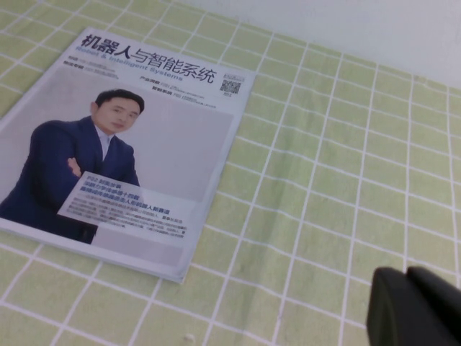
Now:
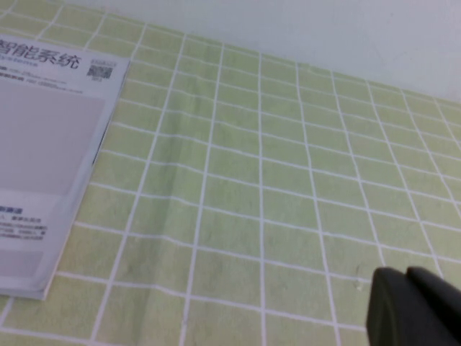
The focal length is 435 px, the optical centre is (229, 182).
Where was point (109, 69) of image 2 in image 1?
[238, 84]
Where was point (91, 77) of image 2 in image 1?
[223, 92]
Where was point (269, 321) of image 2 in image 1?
[346, 328]
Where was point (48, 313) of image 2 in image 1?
[184, 294]
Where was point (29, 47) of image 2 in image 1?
[176, 61]
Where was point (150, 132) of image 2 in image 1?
[266, 147]
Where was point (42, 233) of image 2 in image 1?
[183, 232]
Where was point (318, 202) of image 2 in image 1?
[409, 227]
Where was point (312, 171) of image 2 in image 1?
[409, 195]
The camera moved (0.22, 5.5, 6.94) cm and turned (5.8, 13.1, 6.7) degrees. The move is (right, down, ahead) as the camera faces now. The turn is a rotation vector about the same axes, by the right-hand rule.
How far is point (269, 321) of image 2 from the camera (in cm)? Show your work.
Match in image 1: (346, 328)
Lens distortion: small
Corrected for the turn = (346, 328) rotated by (-5.8, -13.1, -6.7) degrees = (265, 363)
Disparity in y = 363 - 321 = 42 px
Pixels from centre = 363 - 182 = 181 px
Depth = (focal length · move down - pixels from centre · move ahead) / disparity = (435 · 5.5 - 181 · 6.94) / 42 = (2392.5 - 1256.14) / 42 = 1136.36 / 42 = 27.1 cm
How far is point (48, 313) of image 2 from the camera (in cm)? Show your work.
Match in image 1: (184, 294)
Lens distortion: small
Corrected for the turn = (184, 294) rotated by (-5.8, -13.1, -6.7) degrees = (94, 360)
Disparity in y = 360 - 313 = 47 px
Pixels from centre = 360 - 182 = 178 px
Depth = (focal length · move down - pixels from centre · move ahead) / disparity = (435 · 5.5 - 178 · 6.94) / 47 = (2392.5 - 1235.32) / 47 = 1157.18 / 47 = 24.6 cm
